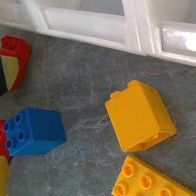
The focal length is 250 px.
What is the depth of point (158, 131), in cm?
15.8
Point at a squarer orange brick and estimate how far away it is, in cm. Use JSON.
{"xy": [140, 116], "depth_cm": 16.6}
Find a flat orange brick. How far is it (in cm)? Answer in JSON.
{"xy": [158, 192], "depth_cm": 16.9}
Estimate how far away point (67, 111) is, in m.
0.242
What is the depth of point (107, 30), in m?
0.187
